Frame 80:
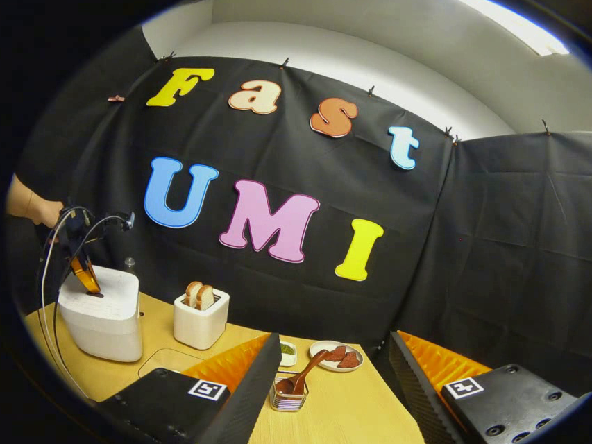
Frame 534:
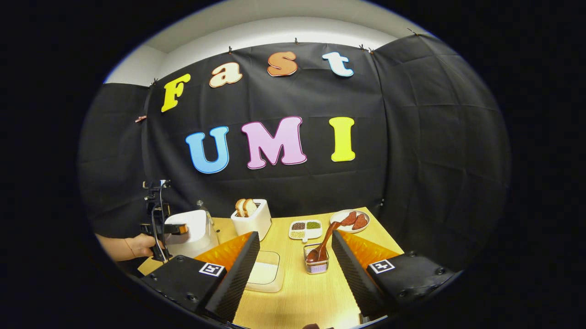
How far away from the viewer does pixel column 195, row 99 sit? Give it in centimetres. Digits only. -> 74.0
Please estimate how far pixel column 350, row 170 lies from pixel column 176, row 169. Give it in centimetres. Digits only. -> 118.0
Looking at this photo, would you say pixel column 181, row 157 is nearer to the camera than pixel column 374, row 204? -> Yes.
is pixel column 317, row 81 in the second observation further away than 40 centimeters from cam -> Yes.
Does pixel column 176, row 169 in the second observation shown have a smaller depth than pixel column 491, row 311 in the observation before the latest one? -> No.
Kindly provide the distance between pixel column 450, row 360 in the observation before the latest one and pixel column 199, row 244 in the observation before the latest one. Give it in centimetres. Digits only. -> 93.0
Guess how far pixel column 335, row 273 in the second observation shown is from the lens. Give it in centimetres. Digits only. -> 34.8
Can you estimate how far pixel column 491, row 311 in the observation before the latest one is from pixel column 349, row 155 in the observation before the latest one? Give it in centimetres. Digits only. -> 99.6
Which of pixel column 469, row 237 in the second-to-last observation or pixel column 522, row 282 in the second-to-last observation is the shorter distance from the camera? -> pixel column 522, row 282 in the second-to-last observation
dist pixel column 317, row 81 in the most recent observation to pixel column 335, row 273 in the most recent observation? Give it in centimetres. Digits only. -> 110.0
